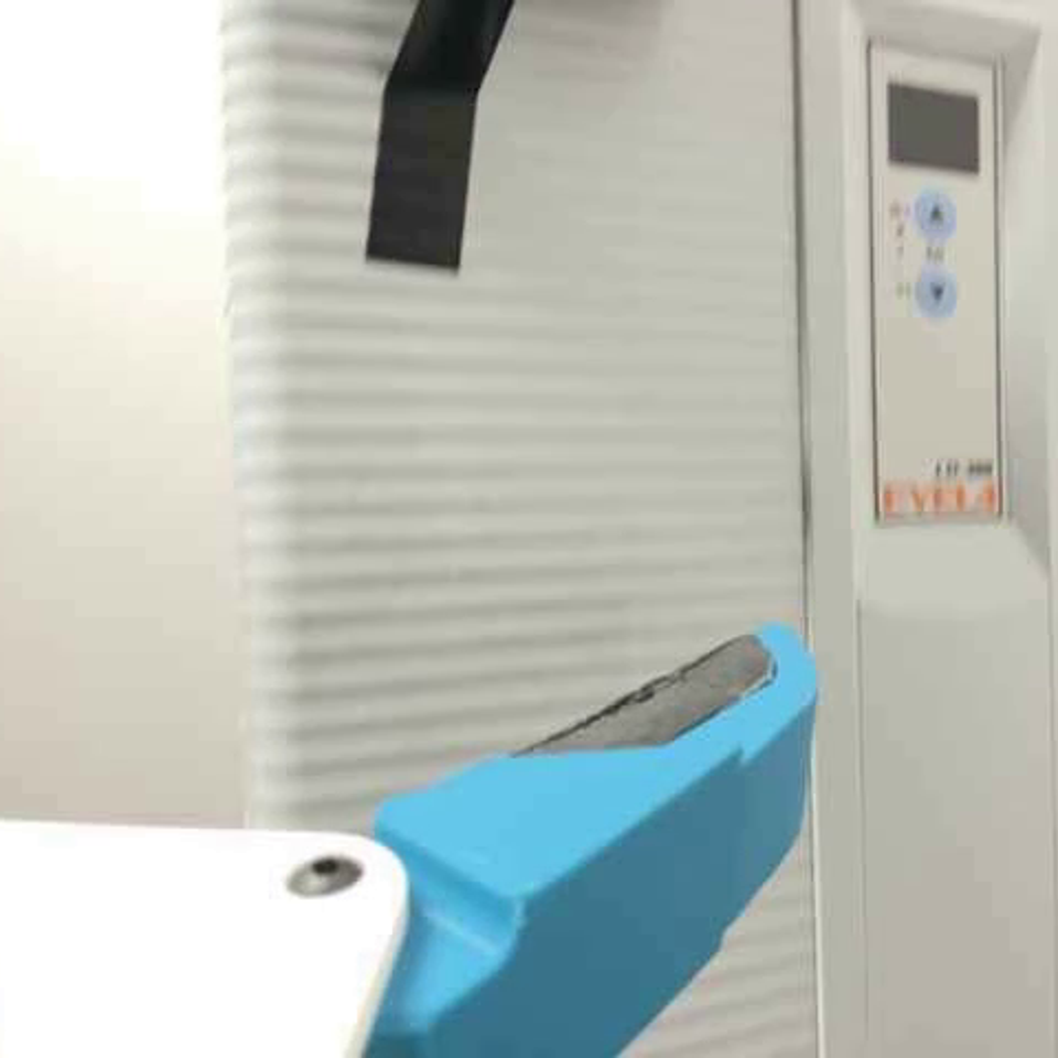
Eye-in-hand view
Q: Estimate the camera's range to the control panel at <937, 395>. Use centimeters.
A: About 24.0 cm.
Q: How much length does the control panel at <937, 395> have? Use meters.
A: About 0.111 m.
